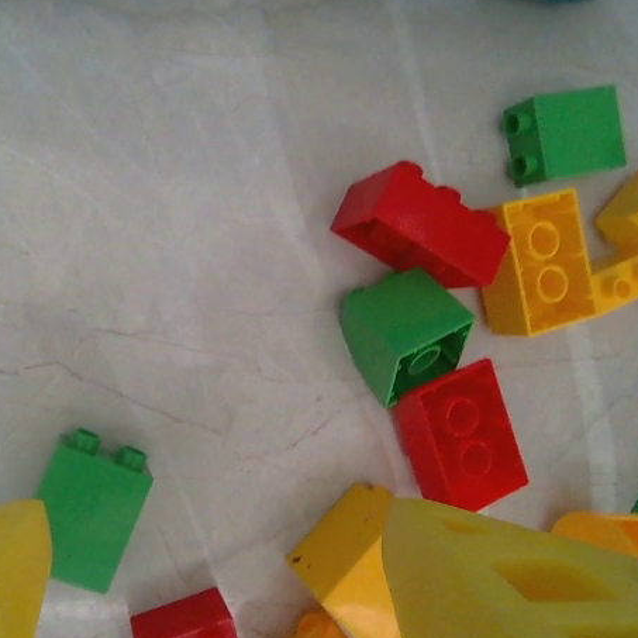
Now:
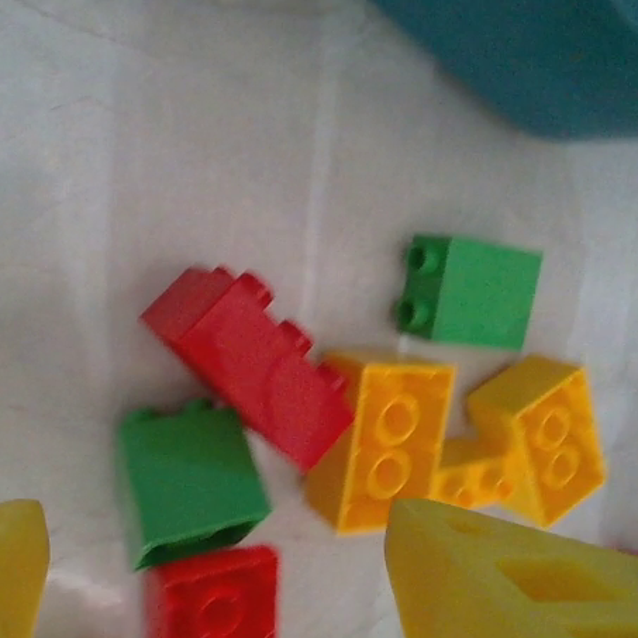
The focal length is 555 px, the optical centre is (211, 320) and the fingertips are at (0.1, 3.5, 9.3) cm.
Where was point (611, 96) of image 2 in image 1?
out of view
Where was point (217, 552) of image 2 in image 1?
[444, 372]
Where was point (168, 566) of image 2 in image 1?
[410, 393]
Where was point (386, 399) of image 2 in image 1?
[528, 226]
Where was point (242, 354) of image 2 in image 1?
[418, 212]
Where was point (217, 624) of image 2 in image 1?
[462, 425]
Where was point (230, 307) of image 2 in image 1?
[399, 181]
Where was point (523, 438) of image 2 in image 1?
out of view
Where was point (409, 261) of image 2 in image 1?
[506, 130]
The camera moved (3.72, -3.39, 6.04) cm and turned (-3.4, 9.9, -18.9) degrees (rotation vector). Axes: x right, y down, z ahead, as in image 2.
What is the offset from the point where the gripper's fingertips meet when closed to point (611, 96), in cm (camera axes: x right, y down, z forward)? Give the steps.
Match in image 1: out of view, so can't triangulate
Estimated depth ≈ 12.7 cm
Right of the camera ≈ 9.3 cm
Down from the camera ≈ -5.2 cm
Offset = (right, down, depth) − fingertips = (9.3, -5.2, 12.7) − (0.1, 3.5, 9.3) = (9.2, -8.7, 3.4) cm
If I closed now, would that point be between the fingertips? no
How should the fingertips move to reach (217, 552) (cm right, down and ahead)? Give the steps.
Match in image 1: (444, 372)
Lens distortion: small
With the camera's turn undone = (444, 372) rotated by (3.4, -9.9, 18.9) degrees = (316, 391)
Parallax in y = 391 − 552 = -161 px
Pixels from centre = 391 − 320 = 71 px
Depth = (focal length × move down − pixels from centre × move ahead) ÷ parallax = (555 × (-3.39) − 71 × 6.04) ÷ (-161) = (-1881.45 − 428.84) ÷ (-161) = -2310.29 ÷ (-161) = 14.3 cm
Right of the camera = (x − centre x) × depth ÷ focal length = (217 − 211) × 14.3 ÷ 555 = 0.2 cm
Down from the camera = (y − centre y) × depth ÷ focal length = (552 − 320) × 14.3 ÷ 555 = 6.0 cm
Offset = (right, down, depth) − fingertips = (0.2, 6.0, 14.3) − (0.1, 3.5, 9.3) = (0.1, 2.5, 5.0) cm
If I closed now, would that point be between the fingertips? no
